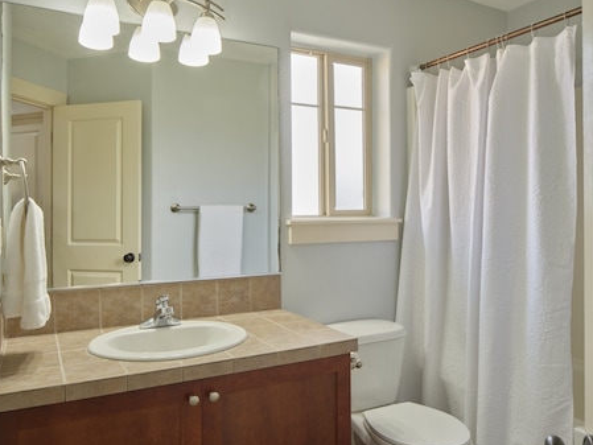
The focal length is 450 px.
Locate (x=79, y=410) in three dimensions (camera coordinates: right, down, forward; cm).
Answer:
(-58, 50, 118)

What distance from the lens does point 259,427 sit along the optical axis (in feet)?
4.65

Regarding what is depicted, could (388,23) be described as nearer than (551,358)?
No

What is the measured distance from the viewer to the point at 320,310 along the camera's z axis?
222cm

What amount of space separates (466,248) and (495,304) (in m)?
0.30

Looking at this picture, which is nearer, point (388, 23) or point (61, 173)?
point (61, 173)

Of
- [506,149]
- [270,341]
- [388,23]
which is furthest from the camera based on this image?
[388,23]

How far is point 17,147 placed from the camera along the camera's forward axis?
5.28ft

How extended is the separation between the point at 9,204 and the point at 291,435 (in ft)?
4.17

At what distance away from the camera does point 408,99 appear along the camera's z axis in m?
2.50

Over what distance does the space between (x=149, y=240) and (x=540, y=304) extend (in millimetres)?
1601

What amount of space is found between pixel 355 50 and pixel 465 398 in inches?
71.5

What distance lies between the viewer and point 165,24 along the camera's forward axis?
1770mm

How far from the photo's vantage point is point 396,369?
2093 mm

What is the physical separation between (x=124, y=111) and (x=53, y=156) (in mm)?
322

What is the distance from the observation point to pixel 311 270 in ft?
7.21

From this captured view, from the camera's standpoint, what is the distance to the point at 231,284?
1978mm

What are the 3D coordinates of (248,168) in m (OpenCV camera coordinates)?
(-0.22, -0.24, 2.05)

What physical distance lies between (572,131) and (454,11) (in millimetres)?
1240

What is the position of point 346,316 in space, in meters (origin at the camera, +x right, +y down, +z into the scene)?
(0.26, 0.48, 2.30)

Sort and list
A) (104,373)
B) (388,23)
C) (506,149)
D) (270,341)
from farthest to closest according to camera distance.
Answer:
(388,23)
(506,149)
(270,341)
(104,373)

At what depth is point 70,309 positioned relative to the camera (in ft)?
5.48
